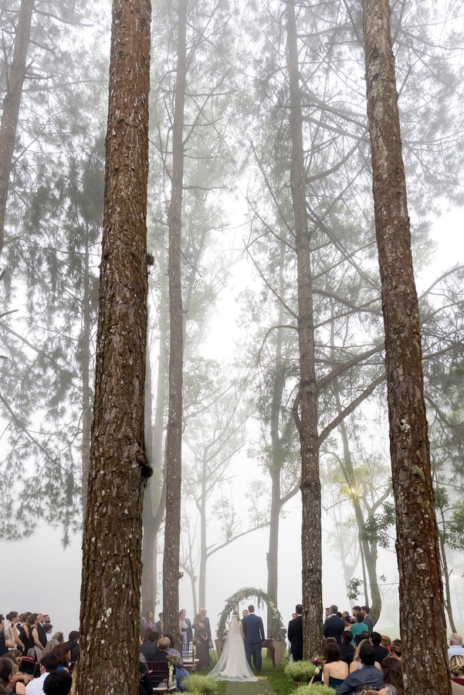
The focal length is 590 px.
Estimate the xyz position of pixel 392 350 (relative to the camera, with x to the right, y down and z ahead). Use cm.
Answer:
(133, 2, 492)

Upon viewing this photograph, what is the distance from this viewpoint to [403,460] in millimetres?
4586

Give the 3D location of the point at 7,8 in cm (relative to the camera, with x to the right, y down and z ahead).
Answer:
(-466, -704, 1228)

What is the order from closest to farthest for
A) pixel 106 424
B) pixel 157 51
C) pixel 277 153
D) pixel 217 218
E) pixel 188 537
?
pixel 106 424
pixel 277 153
pixel 157 51
pixel 217 218
pixel 188 537

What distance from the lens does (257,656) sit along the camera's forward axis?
496 inches

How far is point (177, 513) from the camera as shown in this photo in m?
10.6

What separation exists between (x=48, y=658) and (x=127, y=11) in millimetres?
5893

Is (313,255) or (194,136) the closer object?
(313,255)

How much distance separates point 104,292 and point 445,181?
9370mm

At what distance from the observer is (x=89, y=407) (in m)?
13.1

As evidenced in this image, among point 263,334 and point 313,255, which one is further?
point 263,334

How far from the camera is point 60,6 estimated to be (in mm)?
13477

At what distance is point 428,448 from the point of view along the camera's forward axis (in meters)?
4.66

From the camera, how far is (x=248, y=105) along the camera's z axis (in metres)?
14.5

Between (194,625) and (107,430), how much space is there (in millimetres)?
12055

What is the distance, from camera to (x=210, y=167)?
74.8 ft

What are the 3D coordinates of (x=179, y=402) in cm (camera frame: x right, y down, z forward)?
(-99, 104, 1120)

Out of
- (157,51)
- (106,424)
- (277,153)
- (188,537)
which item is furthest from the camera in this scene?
(188,537)

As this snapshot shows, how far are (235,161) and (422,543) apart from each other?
13504mm

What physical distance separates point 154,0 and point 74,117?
4923mm

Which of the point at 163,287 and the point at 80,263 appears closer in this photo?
the point at 80,263

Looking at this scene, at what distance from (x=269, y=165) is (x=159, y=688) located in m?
9.47

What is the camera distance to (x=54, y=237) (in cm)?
1317
